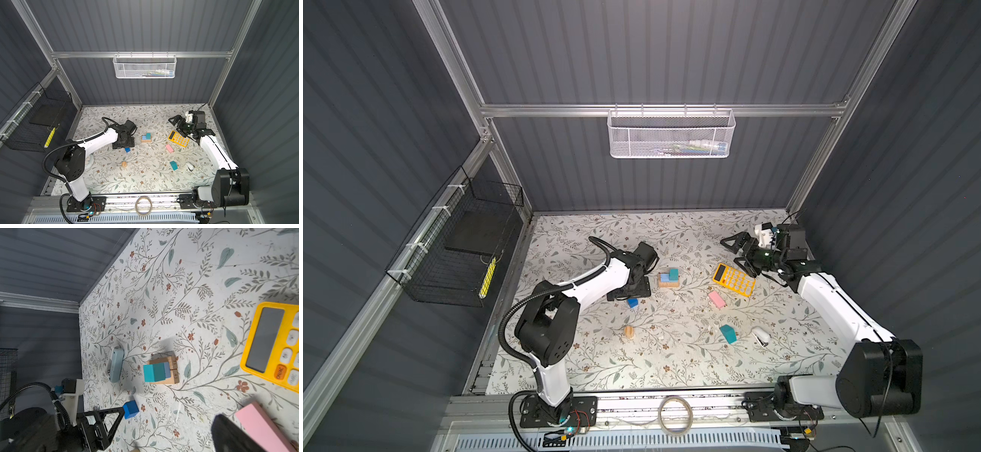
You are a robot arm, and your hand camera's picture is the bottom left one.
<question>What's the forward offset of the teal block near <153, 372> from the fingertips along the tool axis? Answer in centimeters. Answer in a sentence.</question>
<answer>The gripper's remaining advance to be level with the teal block near <153, 372> is 16.7 centimeters.</answer>
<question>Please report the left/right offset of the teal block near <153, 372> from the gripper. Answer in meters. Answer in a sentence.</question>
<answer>The horizontal offset in the image from the tool tip to the teal block near <153, 372> is 0.038 meters right.</answer>
